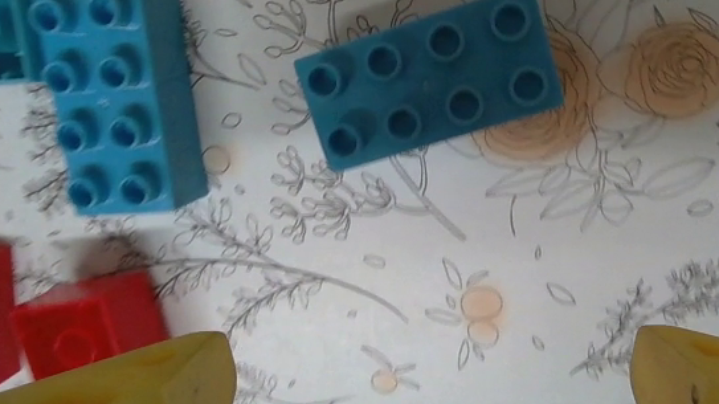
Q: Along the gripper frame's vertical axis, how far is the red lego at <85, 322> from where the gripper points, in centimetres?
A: down: 3.7 centimetres
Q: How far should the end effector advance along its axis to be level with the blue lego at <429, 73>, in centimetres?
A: 5.6 centimetres
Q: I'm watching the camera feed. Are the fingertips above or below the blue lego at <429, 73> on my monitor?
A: below
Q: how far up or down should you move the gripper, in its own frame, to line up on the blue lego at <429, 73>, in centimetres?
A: up: 3.6 centimetres
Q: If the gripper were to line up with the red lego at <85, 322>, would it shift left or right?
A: left
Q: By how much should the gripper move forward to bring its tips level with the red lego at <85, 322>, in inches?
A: 1.9 inches
